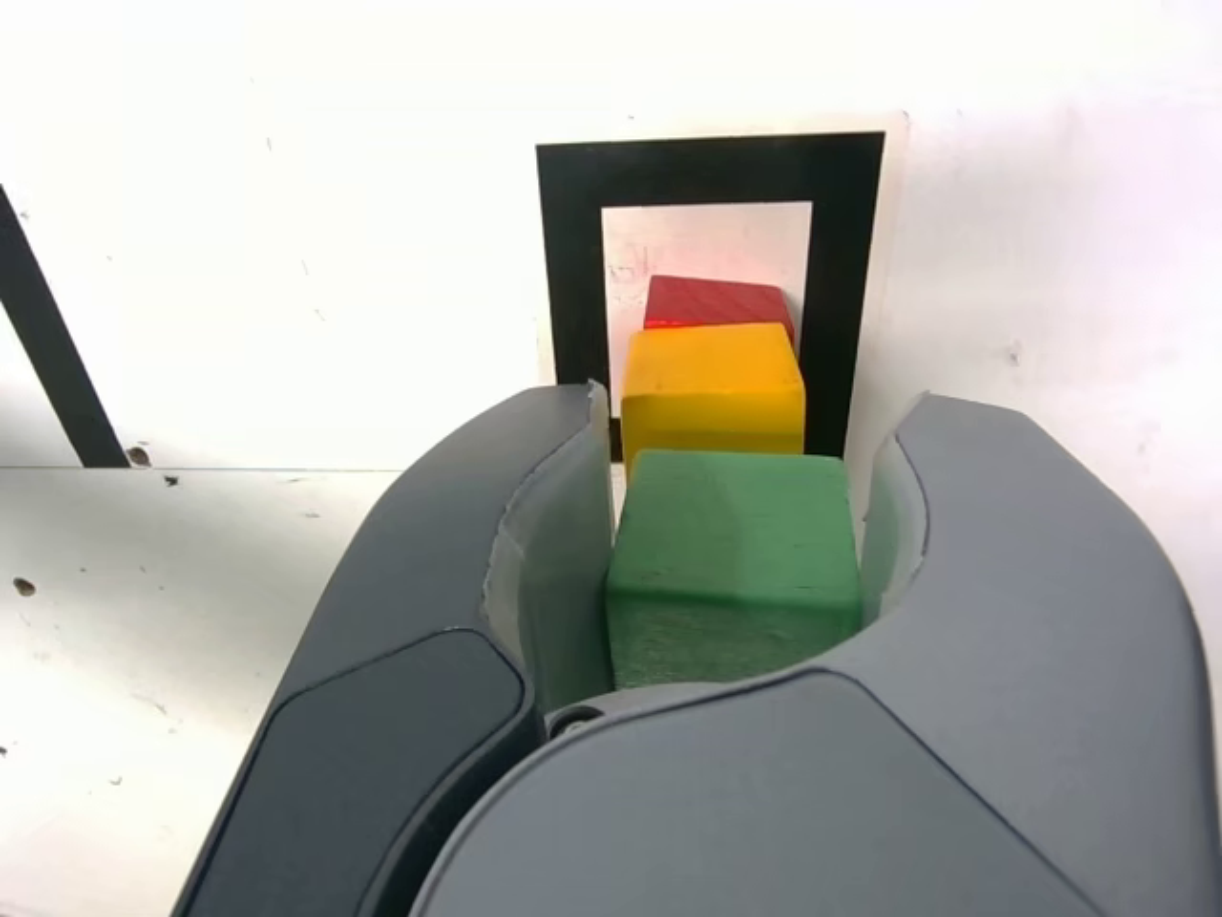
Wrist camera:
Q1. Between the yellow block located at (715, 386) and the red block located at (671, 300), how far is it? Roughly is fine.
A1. 5 cm

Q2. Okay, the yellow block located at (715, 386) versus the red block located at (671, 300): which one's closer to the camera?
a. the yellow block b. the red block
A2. a

